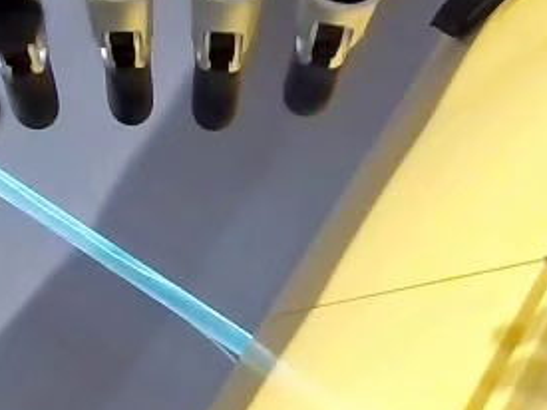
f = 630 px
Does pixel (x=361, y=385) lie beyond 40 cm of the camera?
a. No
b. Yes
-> a.
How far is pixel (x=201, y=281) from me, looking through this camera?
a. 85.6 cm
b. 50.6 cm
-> a.
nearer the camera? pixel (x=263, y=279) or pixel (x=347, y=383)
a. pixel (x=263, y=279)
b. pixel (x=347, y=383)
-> b.
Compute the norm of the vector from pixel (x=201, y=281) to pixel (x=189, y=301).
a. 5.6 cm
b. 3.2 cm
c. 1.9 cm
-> b.
